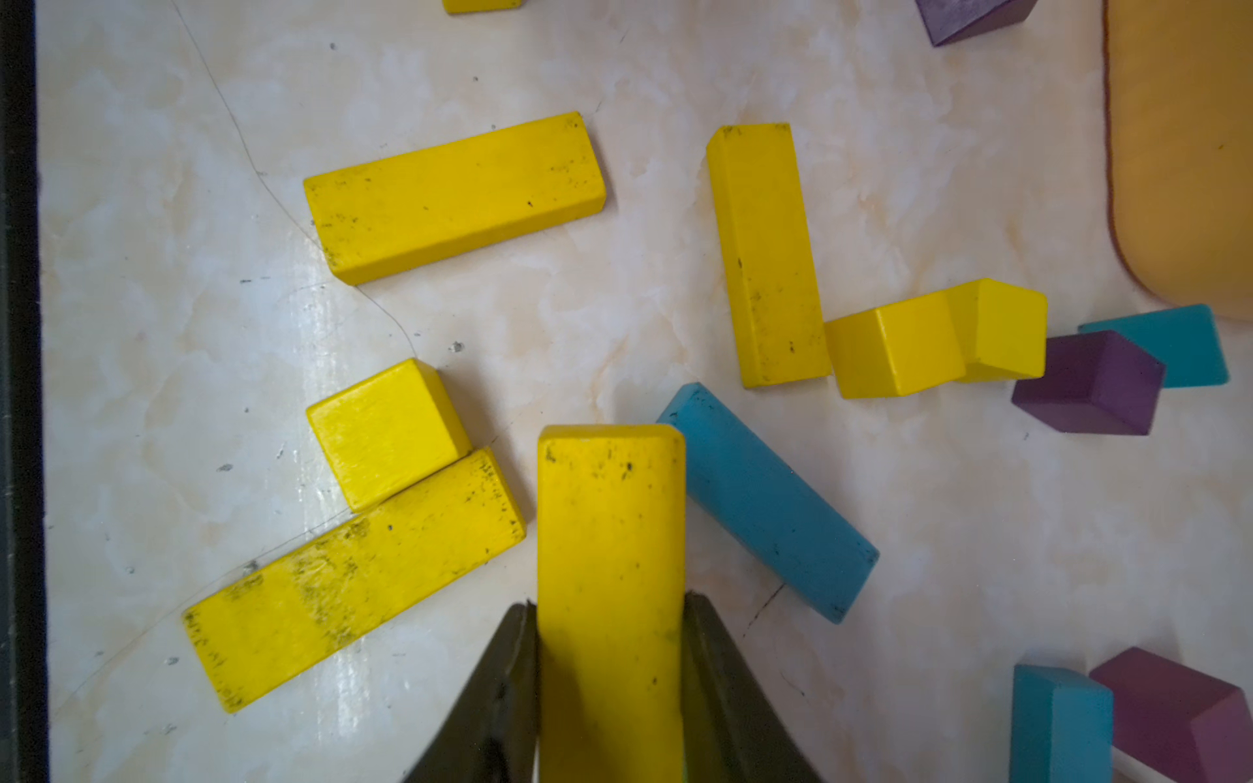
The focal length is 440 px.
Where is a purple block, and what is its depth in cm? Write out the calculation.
Location: (1098, 389)
Endpoints: (1086, 433), (1091, 332)
Apparent size = √((1091 - 1086)² + (433 - 332)²) = 101 px
Real size ≈ 3.9 cm
Distance from the camera = focal length · real size / apparent size = 440 · 3.9 / 101 = 17.0 cm
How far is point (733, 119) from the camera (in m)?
0.178
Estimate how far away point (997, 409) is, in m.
0.191
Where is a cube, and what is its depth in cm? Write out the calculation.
Location: (389, 430)
Endpoints: (365, 380), (414, 482)
Apparent size = √((414 - 365)² + (482 - 380)²) = 113 px
Real size ≈ 2.9 cm
Distance from the camera = focal length · real size / apparent size = 440 · 2.9 / 113 = 11.3 cm
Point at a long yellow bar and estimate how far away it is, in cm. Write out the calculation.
Location: (406, 210)
Endpoints: (319, 235), (594, 155)
Apparent size = √((594 - 319)² + (235 - 155)²) = 286 px
Real size ≈ 9.0 cm
Distance from the camera = focal length · real size / apparent size = 440 · 9.0 / 286 = 13.8 cm
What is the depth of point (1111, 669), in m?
0.188
